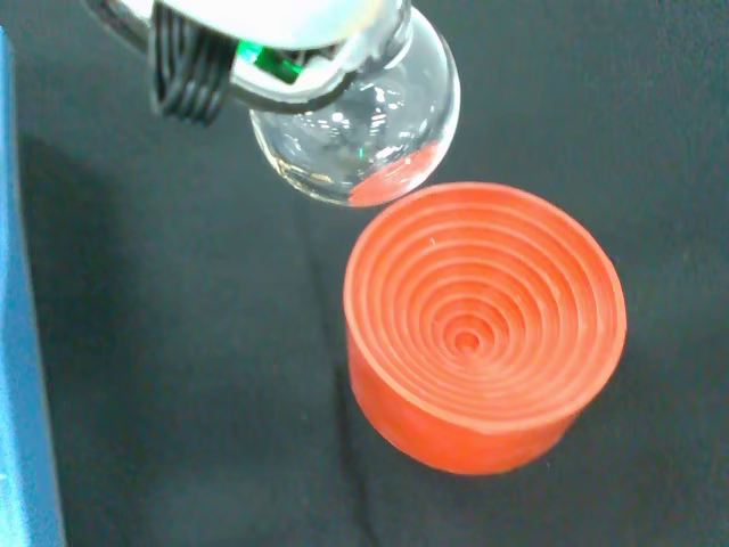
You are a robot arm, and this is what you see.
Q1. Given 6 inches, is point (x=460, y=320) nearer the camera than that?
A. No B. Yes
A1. A.

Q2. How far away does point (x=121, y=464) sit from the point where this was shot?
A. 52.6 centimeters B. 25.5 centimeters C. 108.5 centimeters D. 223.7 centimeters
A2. B.

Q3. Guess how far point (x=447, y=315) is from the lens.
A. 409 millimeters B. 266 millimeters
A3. B.

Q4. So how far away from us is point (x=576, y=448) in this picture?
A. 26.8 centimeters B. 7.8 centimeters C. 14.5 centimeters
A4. A.

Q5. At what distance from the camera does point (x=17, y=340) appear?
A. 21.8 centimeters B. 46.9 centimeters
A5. A.

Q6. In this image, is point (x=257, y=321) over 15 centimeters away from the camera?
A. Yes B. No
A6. A.

